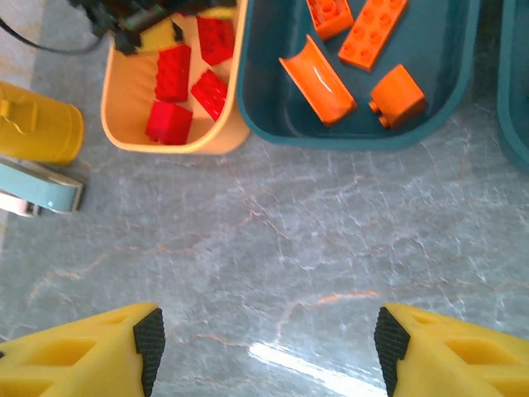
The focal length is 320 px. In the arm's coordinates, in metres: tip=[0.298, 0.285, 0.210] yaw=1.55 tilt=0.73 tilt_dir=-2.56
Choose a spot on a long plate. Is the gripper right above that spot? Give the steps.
Long plate: pixel (374, 33)
Spot straight below the gripper: (376, 265)
Offset right in the picture ~ 0.010 m
Offset up in the picture ~ 0.192 m
Picture right, in the arm's axes = (cos(yaw), sin(yaw)) = (cos(1.55), sin(1.55)) = (0.021, 1.000)
Picture up, in the arm's axes = (-sin(yaw), cos(yaw)) = (-1.000, 0.021)
Move = offset right * picture right + offset up * picture up = 0.010 * (0.021, 1.000) + 0.192 * (-1.000, 0.021) = (-0.192, 0.014) m
Goal = tip + move = (0.298, 0.285) + (-0.192, 0.014) = (0.106, 0.299) m
Distance to move = sqrt((-0.192)**2 + 0.014**2) = 0.193 m
Lined up (within 0.02 m)? 0.193 >= 0.02, so no
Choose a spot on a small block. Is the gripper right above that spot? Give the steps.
Small block: pixel (397, 95)
Spot straight below the gripper: (376, 265)
Offset right in the picture ~ 0.026 m
Offset up in the picture ~ 0.128 m
Picture right, in the arm's axes = (cos(yaw), sin(yaw)) = (cos(1.55), sin(1.55)) = (0.021, 1.000)
Picture up, in the arm's axes = (-sin(yaw), cos(yaw)) = (-1.000, 0.021)
Move = offset right * picture right + offset up * picture up = 0.026 * (0.021, 1.000) + 0.128 * (-1.000, 0.021) = (-0.127, 0.029) m
Goal = tip + move = (0.298, 0.285) + (-0.127, 0.029) = (0.171, 0.314) m
Distance to move = sqrt((-0.127)**2 + 0.029**2) = 0.130 m
Lined up (within 0.02 m)? 0.130 >= 0.02, so no
